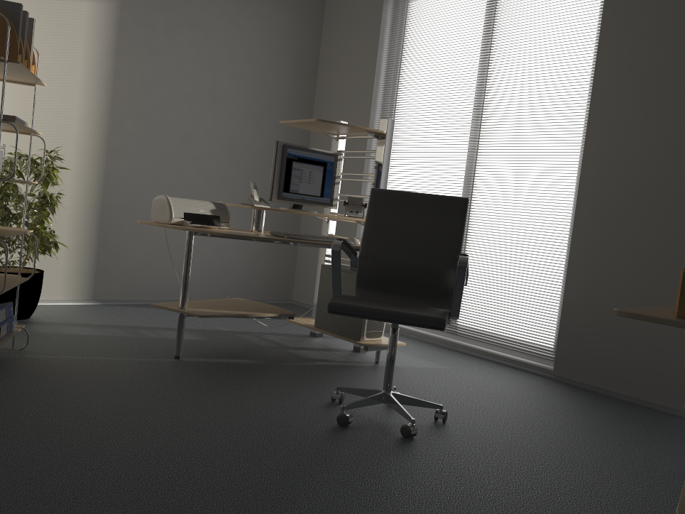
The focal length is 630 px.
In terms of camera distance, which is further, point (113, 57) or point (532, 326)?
point (113, 57)

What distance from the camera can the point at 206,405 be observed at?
108 inches

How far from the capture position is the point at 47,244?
154 inches

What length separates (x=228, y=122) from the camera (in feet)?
17.9

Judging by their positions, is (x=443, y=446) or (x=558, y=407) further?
(x=558, y=407)

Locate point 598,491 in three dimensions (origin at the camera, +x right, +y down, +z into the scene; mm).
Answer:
(928, 852, 2292)

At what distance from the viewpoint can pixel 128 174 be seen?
4.92m

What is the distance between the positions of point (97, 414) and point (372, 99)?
3798 millimetres

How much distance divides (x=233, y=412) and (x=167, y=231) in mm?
2829

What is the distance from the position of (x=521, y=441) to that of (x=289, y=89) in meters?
4.09

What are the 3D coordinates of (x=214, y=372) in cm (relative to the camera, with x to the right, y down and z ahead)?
(-67, 60, 330)

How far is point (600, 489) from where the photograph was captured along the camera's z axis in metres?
2.32

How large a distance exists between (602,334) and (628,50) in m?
1.74

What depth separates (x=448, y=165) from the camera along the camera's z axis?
16.6ft

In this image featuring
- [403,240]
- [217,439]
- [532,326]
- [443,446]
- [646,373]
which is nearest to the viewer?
[217,439]

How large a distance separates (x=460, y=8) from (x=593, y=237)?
7.07 feet

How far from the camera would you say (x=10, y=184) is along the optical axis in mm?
3765

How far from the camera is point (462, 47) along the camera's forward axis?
4996 mm

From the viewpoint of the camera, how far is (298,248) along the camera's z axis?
241 inches

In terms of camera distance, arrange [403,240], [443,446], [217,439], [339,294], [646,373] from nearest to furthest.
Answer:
[217,439]
[443,446]
[339,294]
[403,240]
[646,373]

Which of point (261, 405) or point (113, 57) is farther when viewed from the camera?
point (113, 57)

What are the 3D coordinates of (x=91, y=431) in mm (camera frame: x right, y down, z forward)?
(-916, 637, 2299)

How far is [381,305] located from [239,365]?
1250 millimetres
